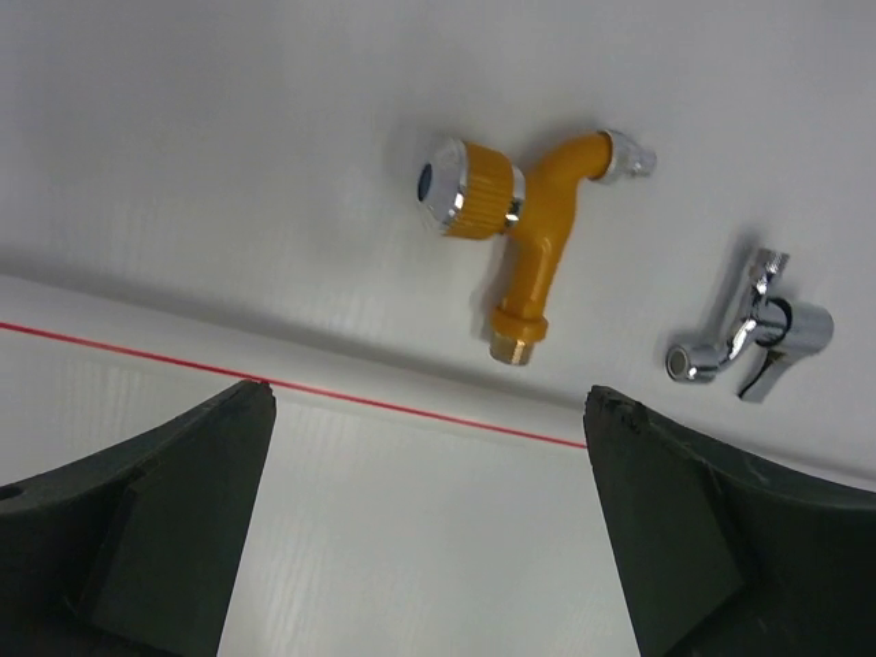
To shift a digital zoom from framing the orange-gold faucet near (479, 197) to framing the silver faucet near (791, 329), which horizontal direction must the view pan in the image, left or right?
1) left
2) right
2
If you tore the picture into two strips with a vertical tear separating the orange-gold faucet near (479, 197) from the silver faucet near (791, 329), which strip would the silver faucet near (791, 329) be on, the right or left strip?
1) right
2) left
1
